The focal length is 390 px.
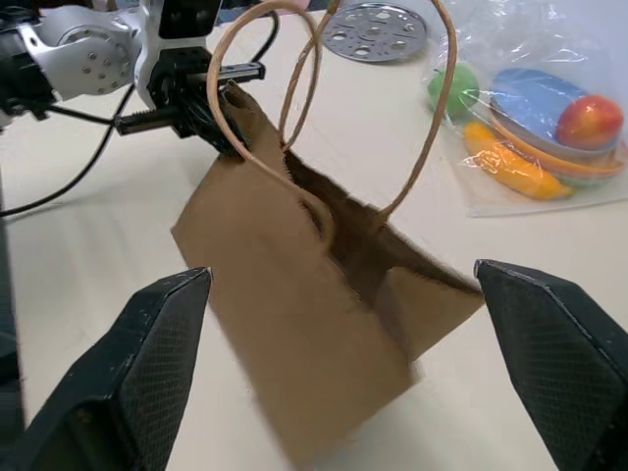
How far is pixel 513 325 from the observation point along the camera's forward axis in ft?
0.282

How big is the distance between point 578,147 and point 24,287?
0.653 m

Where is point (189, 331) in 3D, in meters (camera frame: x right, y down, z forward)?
(-0.027, 0.022, 0.086)

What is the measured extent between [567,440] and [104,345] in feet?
0.271

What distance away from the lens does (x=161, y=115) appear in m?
0.271

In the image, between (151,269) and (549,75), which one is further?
(549,75)

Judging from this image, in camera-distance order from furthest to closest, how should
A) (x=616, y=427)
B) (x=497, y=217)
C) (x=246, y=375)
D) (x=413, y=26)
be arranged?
(x=413, y=26) > (x=497, y=217) > (x=246, y=375) > (x=616, y=427)

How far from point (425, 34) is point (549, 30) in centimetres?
24.9

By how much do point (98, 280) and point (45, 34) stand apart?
20.7 cm

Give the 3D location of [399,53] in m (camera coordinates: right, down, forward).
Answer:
(0.166, -0.336, 0.705)

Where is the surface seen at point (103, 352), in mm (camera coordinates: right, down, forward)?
(-34, 19, 63)

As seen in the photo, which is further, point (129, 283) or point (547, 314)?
point (129, 283)

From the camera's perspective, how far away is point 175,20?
258mm

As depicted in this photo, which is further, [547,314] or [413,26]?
[413,26]

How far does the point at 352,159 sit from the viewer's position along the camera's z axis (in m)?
0.505

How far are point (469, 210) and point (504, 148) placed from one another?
112 mm

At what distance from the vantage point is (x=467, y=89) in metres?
0.556

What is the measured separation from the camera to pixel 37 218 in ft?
1.297

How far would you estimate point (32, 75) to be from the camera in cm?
28.4

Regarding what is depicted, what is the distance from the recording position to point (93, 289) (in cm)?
35.4

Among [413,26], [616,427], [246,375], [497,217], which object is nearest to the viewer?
[616,427]

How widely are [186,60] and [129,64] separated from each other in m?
0.071

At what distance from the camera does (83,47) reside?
0.290m
